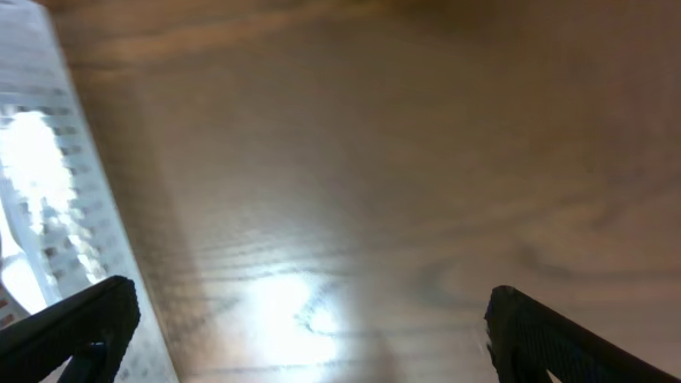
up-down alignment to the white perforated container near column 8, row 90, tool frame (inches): up: 1.1
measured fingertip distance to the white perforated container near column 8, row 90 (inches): 8.4
